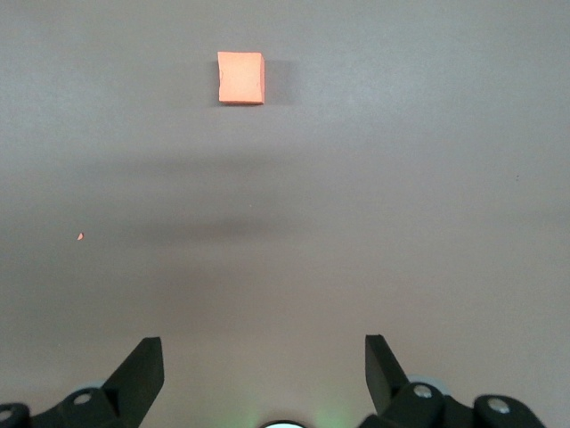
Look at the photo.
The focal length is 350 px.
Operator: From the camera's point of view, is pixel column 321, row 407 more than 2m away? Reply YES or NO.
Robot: NO
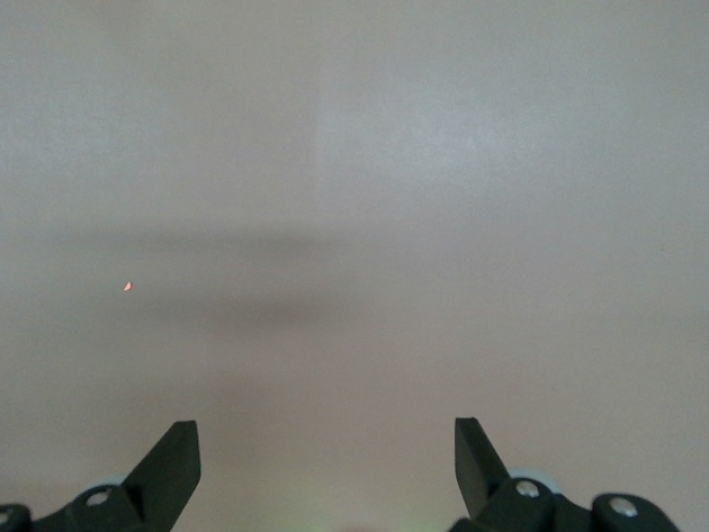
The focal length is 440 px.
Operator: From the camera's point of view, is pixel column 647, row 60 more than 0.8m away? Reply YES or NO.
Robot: NO
